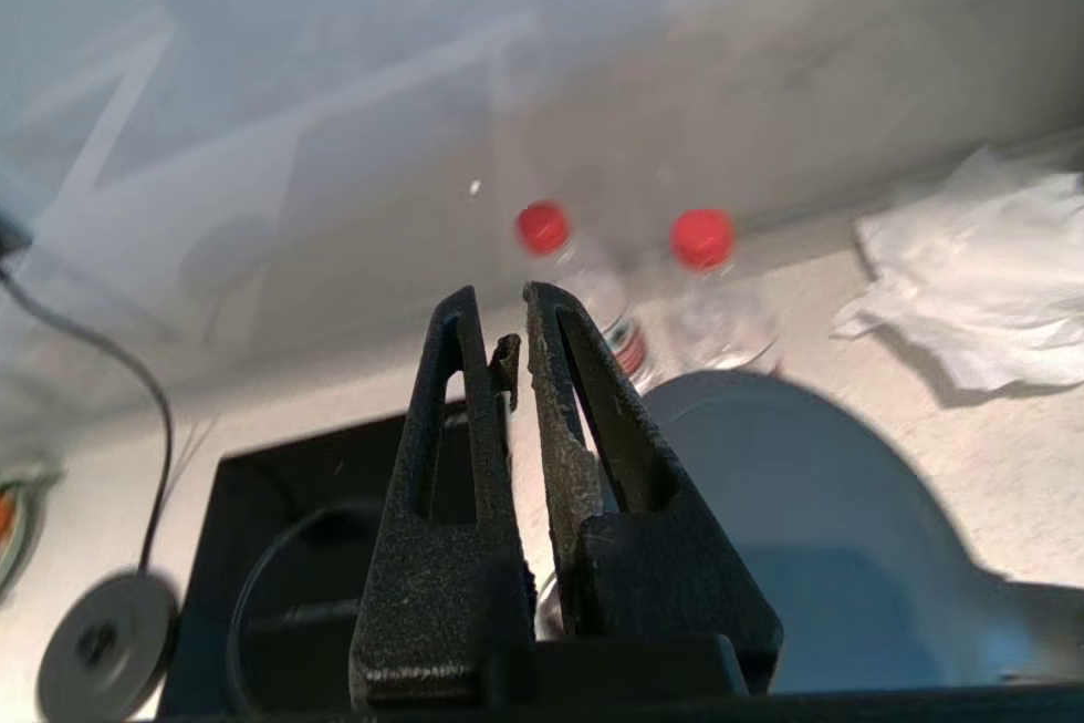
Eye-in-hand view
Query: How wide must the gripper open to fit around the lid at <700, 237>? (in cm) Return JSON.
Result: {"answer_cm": 3.2}
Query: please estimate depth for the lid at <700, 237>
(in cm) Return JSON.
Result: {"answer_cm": 37.3}
